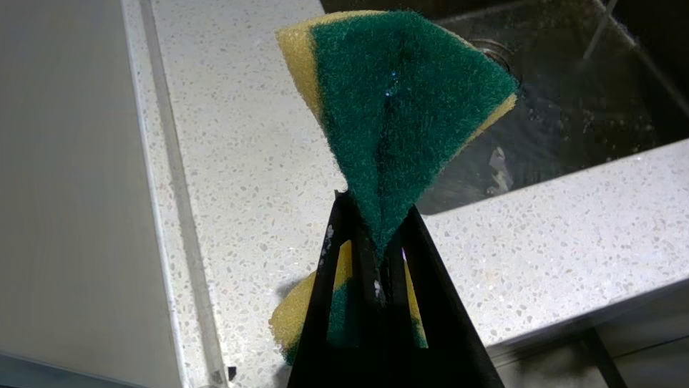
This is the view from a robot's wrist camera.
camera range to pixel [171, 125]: 14.3 inches.
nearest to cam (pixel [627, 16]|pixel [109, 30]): Pixel [109, 30].
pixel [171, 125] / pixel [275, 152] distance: 3.3 inches.
